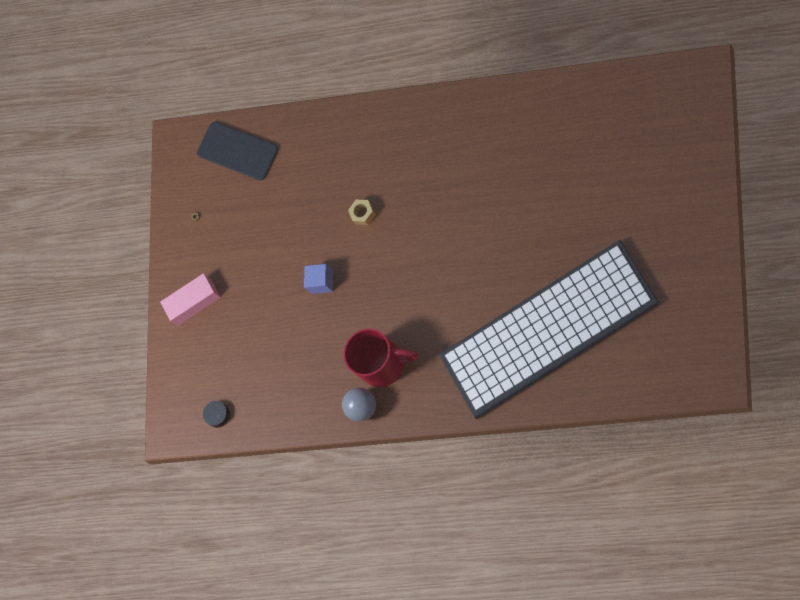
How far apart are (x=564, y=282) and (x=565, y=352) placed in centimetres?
12.0

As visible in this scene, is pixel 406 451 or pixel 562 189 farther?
pixel 406 451

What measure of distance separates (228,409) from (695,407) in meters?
0.812

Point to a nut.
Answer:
(366, 217)

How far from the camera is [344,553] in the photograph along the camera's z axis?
5242 millimetres

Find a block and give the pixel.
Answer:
(318, 278)

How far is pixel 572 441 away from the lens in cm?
515.3

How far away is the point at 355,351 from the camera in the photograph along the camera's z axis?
14.100ft

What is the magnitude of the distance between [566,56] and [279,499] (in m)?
1.110

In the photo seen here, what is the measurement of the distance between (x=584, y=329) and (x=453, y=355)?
0.742 feet

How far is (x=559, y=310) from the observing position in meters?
4.220

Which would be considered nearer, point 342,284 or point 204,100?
point 342,284

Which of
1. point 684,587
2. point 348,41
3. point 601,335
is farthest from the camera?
point 348,41

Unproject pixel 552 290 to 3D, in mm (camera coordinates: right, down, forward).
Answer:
(253, -16, 4234)

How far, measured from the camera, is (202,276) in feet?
14.541

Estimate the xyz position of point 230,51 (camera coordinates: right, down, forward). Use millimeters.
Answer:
(-375, -550, 5661)

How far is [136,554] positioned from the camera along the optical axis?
17.687 ft

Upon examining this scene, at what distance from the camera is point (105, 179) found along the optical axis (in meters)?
5.671

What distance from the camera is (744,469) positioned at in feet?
16.481
